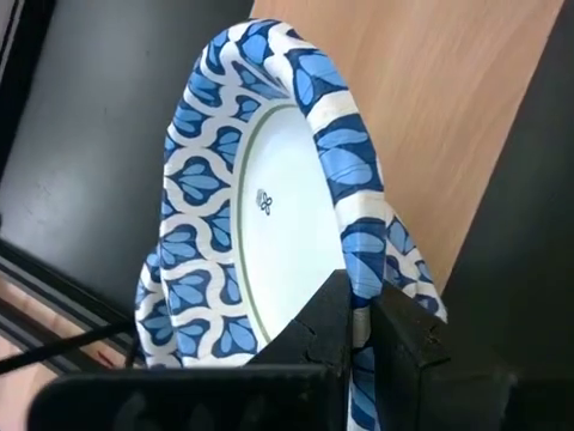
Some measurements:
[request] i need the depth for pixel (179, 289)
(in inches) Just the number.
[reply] 7.6
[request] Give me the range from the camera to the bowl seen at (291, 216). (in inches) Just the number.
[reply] 6.4
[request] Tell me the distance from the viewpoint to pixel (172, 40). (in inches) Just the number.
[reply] 14.9
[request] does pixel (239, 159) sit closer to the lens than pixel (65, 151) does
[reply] Yes.
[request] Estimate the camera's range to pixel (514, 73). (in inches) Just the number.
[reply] 9.2
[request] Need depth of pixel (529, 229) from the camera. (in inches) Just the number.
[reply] 10.6
